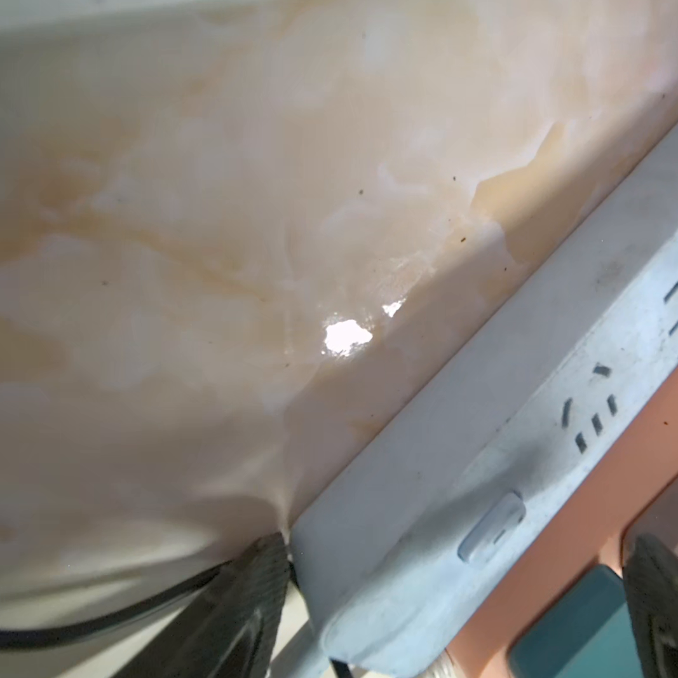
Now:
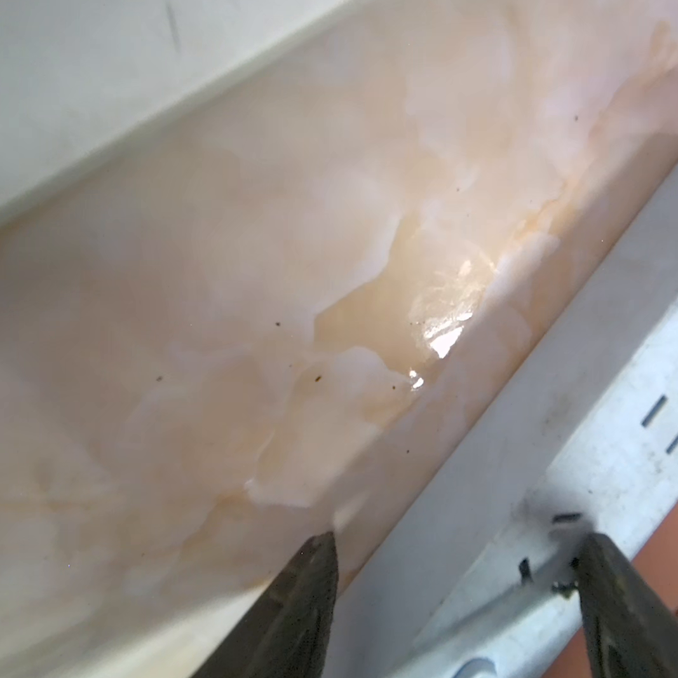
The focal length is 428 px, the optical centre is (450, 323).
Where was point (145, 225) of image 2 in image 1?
[402, 48]
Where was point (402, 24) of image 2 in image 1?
out of view
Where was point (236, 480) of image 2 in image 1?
[380, 312]
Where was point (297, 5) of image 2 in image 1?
out of view
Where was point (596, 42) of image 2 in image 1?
out of view
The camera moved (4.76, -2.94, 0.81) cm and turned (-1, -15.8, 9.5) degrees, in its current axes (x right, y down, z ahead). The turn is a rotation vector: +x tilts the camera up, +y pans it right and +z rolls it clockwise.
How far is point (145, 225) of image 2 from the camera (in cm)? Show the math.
In image 1: (402, 48)
Lens distortion: small, but non-square pixels can throw off triangulation
Depth ≈ 6.1 cm
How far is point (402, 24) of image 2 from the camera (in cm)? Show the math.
In image 1: out of view, so can't triangulate
Depth ≈ 6.6 cm
